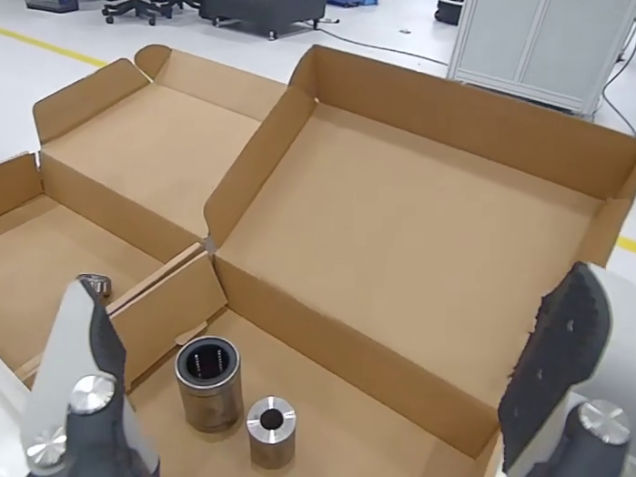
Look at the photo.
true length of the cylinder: 0.083 m
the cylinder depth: 0.337 m
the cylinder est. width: 0.047 m
